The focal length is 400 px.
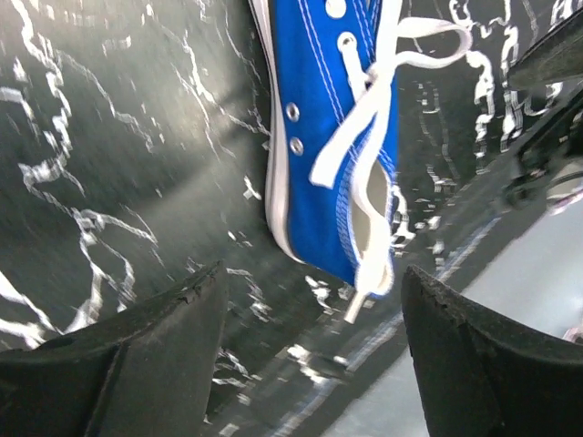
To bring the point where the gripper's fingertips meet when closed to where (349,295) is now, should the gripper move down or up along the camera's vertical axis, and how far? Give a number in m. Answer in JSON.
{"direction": "down", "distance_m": 0.045}

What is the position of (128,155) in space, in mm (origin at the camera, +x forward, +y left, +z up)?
(204, 82, 32)

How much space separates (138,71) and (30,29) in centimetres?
4.3

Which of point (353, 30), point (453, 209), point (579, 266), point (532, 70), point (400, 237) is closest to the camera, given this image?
point (532, 70)

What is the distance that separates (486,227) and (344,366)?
0.681 ft

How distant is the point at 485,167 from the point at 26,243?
0.360 m

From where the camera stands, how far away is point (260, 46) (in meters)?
0.219

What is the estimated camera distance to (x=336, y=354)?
34.4 centimetres

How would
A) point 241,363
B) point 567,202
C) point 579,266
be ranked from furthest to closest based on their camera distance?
point 579,266 → point 567,202 → point 241,363

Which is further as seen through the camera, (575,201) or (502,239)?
(575,201)

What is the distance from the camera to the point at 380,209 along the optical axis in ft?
0.705

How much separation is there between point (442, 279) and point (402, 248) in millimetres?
84

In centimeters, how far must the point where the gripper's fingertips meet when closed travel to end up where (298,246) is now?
8.7

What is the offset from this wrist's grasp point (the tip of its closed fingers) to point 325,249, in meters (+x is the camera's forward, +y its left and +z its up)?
(0.071, -0.011, 0.002)

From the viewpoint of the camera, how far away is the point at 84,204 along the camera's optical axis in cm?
20.2

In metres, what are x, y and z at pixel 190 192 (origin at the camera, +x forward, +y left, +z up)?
(0.227, 0.056, 0.015)

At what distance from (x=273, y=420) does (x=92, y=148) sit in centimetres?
25.7

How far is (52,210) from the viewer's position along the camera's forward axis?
0.642 feet

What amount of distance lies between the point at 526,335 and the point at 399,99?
234mm

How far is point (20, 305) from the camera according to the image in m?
0.203

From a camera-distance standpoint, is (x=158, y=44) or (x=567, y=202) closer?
(x=158, y=44)

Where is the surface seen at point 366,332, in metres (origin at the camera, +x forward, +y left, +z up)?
(0.357, -0.069, -0.105)

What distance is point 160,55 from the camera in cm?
19.6

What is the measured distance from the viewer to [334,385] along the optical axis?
0.356 meters

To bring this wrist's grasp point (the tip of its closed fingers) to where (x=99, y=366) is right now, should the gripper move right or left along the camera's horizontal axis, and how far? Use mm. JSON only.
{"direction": "left", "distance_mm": 40}

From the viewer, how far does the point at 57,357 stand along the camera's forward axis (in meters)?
0.064

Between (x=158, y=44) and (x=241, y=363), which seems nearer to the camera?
(x=158, y=44)
